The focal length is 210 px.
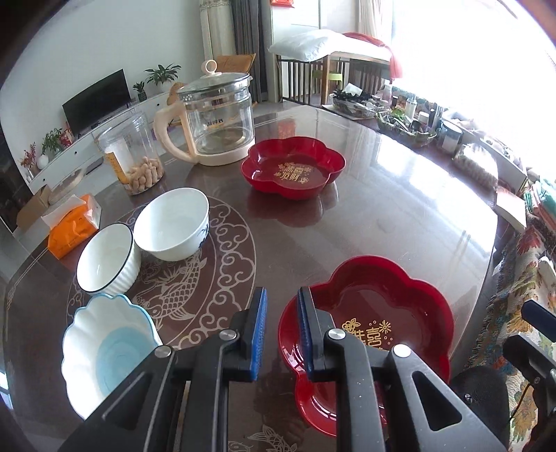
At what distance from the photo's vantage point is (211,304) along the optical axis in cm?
23.8

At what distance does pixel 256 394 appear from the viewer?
0.574 ft

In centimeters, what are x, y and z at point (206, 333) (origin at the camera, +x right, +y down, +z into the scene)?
(-8.5, 10.7, 21.6)

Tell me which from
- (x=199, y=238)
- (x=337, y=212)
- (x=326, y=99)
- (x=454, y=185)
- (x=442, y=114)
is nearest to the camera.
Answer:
(x=199, y=238)

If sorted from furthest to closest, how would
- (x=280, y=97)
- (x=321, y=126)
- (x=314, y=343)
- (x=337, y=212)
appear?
(x=280, y=97) → (x=321, y=126) → (x=337, y=212) → (x=314, y=343)

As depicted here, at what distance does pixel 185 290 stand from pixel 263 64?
8.553ft

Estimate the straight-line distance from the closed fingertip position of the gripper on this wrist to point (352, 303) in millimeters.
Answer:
121

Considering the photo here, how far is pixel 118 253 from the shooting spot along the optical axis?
0.814 ft

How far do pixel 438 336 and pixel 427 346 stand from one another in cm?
1.7

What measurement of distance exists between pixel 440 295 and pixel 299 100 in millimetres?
2373

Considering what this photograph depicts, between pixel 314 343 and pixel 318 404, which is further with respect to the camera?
pixel 318 404

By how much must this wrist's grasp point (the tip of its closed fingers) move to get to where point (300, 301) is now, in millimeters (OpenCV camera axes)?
(10, -3, -25)

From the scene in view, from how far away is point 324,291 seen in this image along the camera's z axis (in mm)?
201

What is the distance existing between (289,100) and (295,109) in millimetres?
1789

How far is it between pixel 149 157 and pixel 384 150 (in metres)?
0.546

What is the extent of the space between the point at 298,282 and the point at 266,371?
4.44 inches

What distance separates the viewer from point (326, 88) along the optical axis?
1.597 metres

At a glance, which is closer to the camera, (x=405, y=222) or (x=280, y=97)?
(x=405, y=222)

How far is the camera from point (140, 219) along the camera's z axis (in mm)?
255

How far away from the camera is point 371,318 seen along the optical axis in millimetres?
204

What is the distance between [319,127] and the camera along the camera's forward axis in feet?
1.755

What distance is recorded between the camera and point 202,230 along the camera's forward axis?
253 mm

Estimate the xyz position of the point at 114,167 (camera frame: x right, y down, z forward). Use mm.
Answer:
(-338, -145, 317)

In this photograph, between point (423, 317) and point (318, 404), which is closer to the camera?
point (318, 404)

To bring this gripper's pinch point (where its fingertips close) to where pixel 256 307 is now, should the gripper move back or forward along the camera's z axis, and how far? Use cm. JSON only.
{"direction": "back", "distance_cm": 2.9}

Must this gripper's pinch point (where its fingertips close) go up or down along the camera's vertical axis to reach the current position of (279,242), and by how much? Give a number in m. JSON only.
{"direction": "up", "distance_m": 0.031}

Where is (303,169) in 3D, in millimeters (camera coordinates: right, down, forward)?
(41, -132, 390)
